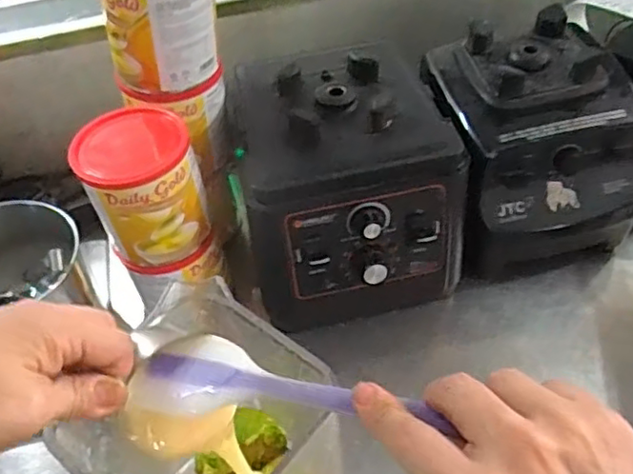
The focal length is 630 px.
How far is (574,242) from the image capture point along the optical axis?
0.658 meters

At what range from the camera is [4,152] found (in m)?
0.807

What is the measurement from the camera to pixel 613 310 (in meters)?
0.660

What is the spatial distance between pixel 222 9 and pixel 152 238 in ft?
1.017

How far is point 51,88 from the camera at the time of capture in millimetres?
774

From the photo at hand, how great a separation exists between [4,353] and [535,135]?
1.572ft

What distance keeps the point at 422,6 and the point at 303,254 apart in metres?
0.527

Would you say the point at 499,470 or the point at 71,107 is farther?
the point at 71,107

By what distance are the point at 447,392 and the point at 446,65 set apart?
1.568 feet

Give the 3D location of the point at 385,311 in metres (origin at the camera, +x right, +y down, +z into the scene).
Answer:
(0.075, 0.081, 0.680)

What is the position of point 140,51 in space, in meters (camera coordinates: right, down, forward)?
(-0.152, -0.160, 0.544)

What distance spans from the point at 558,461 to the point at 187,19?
45.1 cm

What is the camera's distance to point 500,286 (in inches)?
27.28

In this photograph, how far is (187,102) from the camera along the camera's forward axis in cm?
59.4

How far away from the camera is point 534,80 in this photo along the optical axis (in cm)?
63.2

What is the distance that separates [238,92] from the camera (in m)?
0.650

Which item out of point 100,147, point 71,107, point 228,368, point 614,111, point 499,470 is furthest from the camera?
point 71,107

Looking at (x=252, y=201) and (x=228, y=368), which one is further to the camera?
(x=252, y=201)

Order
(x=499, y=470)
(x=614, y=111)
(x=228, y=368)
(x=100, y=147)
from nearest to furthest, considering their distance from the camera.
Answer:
(x=499, y=470), (x=228, y=368), (x=100, y=147), (x=614, y=111)

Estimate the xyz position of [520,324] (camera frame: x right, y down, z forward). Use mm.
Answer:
(211, 90, 652)

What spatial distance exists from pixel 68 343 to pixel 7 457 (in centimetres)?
42.9

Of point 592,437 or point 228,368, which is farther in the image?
point 228,368

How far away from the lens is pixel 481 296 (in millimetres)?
686
